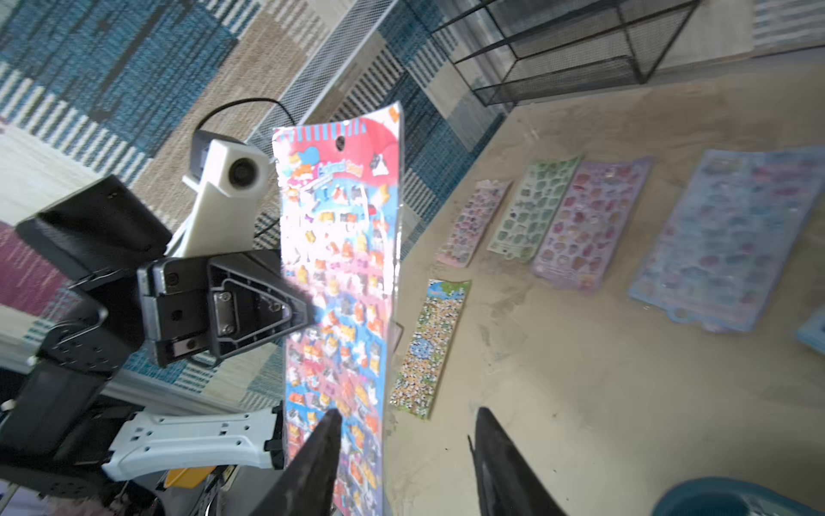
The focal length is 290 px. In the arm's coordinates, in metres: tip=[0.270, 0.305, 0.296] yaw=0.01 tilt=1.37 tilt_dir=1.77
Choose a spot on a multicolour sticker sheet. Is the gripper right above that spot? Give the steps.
Multicolour sticker sheet: pixel (343, 277)
Where the gripper would land: below the picture
Error right in the picture ≈ -0.033 m
Error up in the picture ≈ 0.071 m
Picture right, in the arm's axes = (cos(yaw), sin(yaw)) = (cos(0.01), sin(0.01)) = (1.000, 0.010)
Picture up, in the arm's axes = (-sin(yaw), cos(yaw)) = (-0.010, 1.000)
Move = error right × picture right + error up × picture up = -0.033 × (1.000, 0.010) + 0.071 × (-0.010, 1.000) = (-0.034, 0.071) m
Goal = tip + move = (0.270, 0.305) + (-0.034, 0.071) = (0.236, 0.376) m
Distance to move = √((-0.034)² + 0.071²) = 0.079 m
Lined up (within 0.02 m)? 0.079 ≥ 0.02, so no
